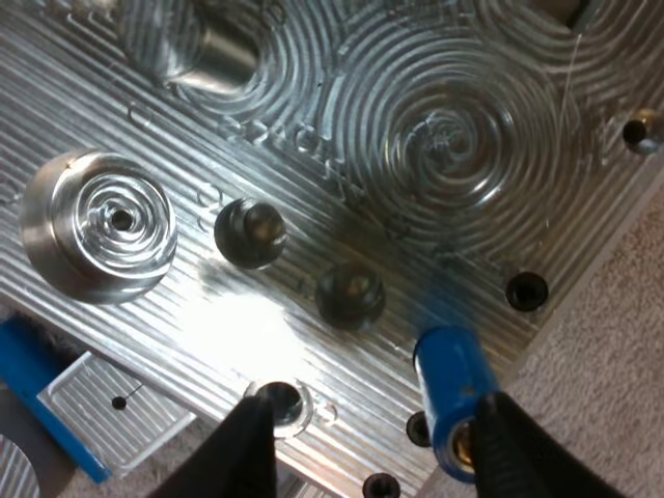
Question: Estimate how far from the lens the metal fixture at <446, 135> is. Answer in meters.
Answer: 0.157 meters

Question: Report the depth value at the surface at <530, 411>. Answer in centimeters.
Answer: 23.1 centimeters

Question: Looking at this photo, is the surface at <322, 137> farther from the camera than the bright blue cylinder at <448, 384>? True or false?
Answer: True

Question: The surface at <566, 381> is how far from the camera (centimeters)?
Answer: 22.8 centimeters

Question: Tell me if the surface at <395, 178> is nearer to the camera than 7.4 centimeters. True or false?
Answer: False

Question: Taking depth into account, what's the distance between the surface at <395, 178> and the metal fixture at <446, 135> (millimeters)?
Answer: 16 millimeters

